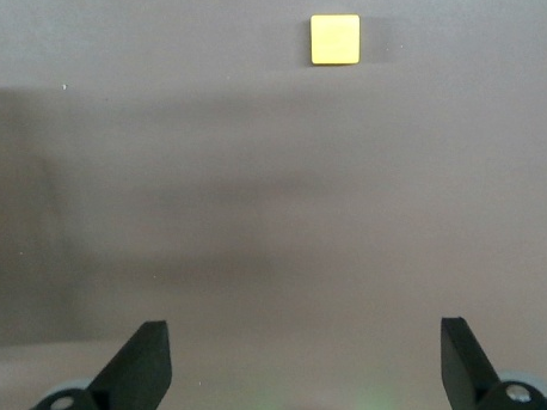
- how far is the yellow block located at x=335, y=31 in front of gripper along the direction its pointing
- I'd say 13.6in.
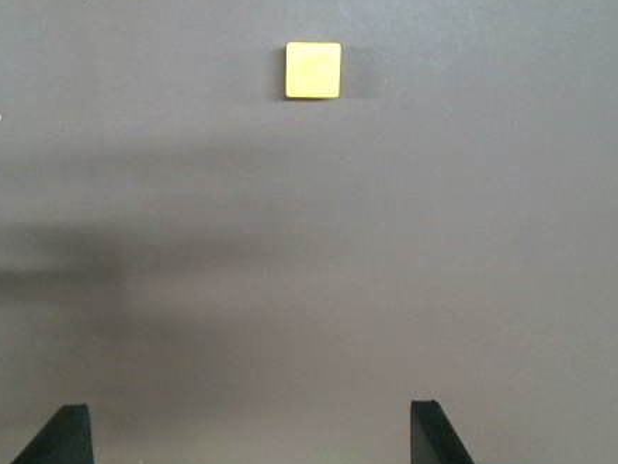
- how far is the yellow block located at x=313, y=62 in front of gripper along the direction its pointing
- I'd say 14.5in.
